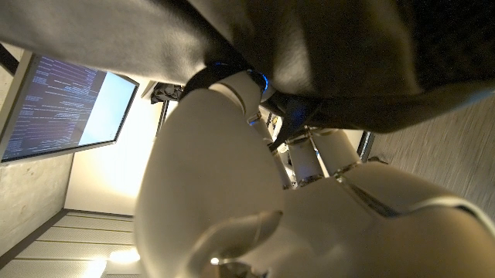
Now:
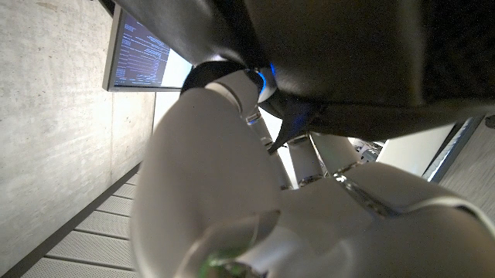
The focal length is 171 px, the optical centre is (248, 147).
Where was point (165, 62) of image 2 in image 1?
[86, 121]
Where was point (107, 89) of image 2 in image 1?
out of view
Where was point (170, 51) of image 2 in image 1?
[93, 110]
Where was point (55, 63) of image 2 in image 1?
out of view
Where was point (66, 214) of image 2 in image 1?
out of view
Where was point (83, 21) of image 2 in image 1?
out of view
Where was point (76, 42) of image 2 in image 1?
out of view
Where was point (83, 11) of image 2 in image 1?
out of view
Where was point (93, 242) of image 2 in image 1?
out of view
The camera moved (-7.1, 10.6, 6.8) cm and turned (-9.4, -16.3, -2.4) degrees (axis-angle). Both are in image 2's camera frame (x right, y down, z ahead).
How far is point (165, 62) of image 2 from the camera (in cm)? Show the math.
In image 1: (86, 121)
Lens distortion: small, but non-square pixels can throw off triangulation
Depth by eye ≈ 80.1 cm
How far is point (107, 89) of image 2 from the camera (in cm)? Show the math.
In image 1: out of view, so can't triangulate
Depth by eye ≈ 55.5 cm
